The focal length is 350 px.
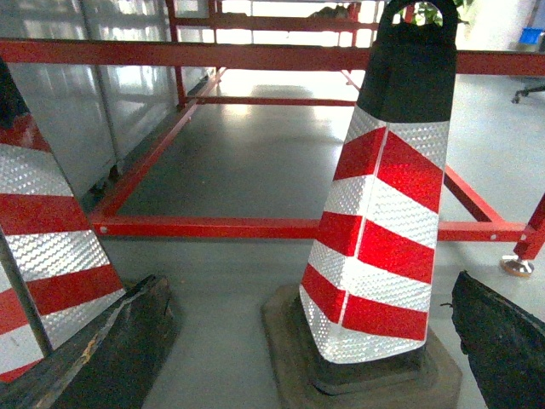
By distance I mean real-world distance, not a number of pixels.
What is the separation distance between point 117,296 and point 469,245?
995 millimetres

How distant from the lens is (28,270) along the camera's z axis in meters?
0.460

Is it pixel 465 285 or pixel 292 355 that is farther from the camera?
pixel 292 355

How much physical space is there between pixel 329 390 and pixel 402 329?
0.172 m

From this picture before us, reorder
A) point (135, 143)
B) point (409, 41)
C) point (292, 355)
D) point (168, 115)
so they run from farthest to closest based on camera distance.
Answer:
1. point (168, 115)
2. point (135, 143)
3. point (292, 355)
4. point (409, 41)

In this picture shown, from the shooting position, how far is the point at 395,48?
420 mm

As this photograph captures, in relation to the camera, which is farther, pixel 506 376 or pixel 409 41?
pixel 409 41

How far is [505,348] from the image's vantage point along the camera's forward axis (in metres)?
0.080

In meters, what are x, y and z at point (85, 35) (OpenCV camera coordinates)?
(-0.605, -0.555, 1.062)

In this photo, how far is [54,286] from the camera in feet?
1.610

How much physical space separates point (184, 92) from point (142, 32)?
53.6 cm

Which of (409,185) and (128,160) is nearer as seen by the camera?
(409,185)

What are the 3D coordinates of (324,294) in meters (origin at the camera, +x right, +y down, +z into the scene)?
(0.077, 0.142, 0.601)

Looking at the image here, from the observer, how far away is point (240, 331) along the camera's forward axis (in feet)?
2.500

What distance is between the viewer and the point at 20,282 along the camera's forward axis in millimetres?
445

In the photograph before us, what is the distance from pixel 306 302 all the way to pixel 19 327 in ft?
1.505

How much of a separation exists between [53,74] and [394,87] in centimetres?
94.9

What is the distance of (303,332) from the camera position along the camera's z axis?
2.317 feet

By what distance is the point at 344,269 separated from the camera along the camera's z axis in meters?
0.534

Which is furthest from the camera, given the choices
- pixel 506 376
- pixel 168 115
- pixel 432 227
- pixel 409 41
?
pixel 168 115

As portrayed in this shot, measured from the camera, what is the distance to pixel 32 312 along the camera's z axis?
451mm

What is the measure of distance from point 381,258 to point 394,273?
0.132 ft

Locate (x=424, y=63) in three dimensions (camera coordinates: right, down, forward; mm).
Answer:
(176, -183, 416)
